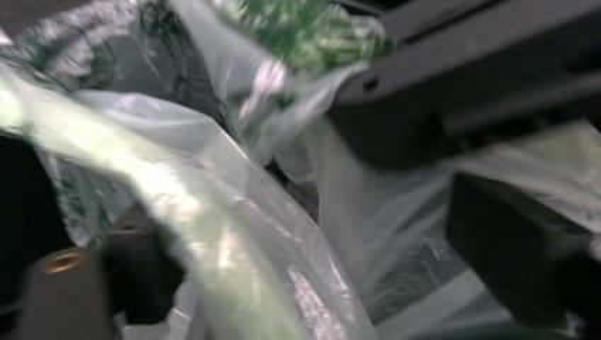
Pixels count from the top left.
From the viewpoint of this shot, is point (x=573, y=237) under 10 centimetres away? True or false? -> true
